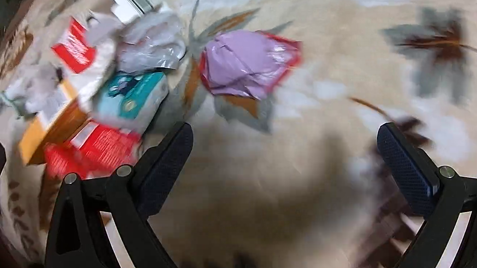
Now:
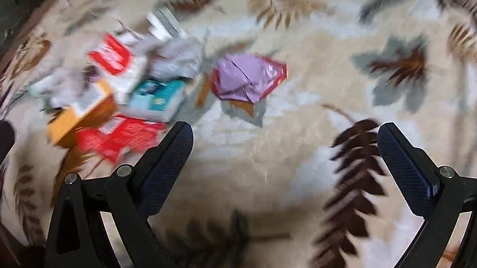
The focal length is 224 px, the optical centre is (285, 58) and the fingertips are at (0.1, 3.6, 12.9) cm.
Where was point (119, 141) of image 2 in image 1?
[92, 155]
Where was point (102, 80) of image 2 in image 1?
[66, 80]
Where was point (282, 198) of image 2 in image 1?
[299, 229]
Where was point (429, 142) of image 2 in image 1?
[476, 142]
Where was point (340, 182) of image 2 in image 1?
[374, 203]
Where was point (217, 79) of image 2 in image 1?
[206, 69]
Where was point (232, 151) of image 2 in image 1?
[231, 171]
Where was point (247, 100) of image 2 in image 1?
[248, 95]
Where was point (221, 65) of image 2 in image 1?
[209, 51]
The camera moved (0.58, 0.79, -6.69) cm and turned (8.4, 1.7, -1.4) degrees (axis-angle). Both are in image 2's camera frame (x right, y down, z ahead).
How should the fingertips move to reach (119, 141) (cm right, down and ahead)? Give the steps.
Same point in image 1: (92, 155)
Lens distortion: too large to triangulate
Depth by eye ≈ 15.8 cm
Right of the camera ≈ -15.8 cm
Down from the camera ≈ 7.8 cm
Offset = (right, down, depth) - fingertips = (-15.8, 7.8, 15.8) - (0.1, 3.6, 12.9) = (-15.9, 4.2, 2.9) cm
If I closed now, would that point be between the fingertips? no
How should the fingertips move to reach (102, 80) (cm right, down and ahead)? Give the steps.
Same point in image 1: (66, 80)
Lens distortion: too large to triangulate
Depth by eye ≈ 18.3 cm
Right of the camera ≈ -20.1 cm
Down from the camera ≈ 2.4 cm
Offset = (right, down, depth) - fingertips = (-20.1, 2.4, 18.3) - (0.1, 3.6, 12.9) = (-20.2, -1.2, 5.4) cm
If I closed now, would that point be between the fingertips? no
